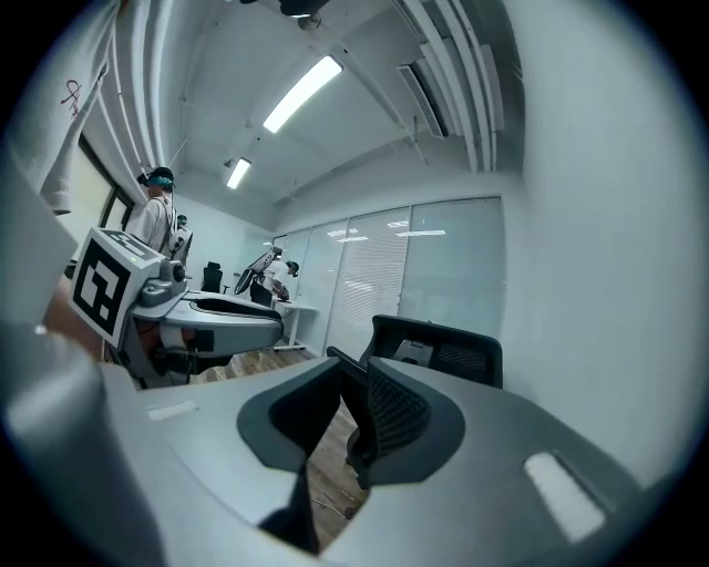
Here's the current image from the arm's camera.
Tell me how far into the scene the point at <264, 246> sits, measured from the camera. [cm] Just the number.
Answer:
434.8
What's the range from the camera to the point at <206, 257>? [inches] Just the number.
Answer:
128.6
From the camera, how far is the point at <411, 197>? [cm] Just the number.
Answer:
205.1
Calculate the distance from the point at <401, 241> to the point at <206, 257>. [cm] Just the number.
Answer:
434.4
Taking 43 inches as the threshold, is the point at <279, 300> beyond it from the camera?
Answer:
Yes.
